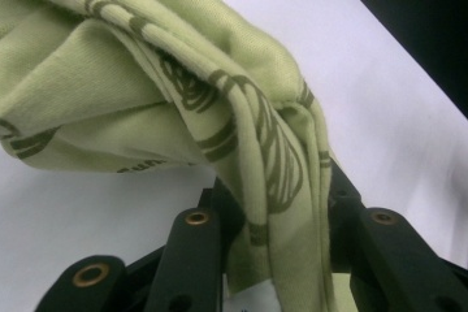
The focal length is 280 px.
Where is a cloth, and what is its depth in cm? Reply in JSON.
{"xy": [167, 83], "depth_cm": 6.9}
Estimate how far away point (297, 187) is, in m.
0.07
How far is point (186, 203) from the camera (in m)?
0.17
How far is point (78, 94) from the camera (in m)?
0.07
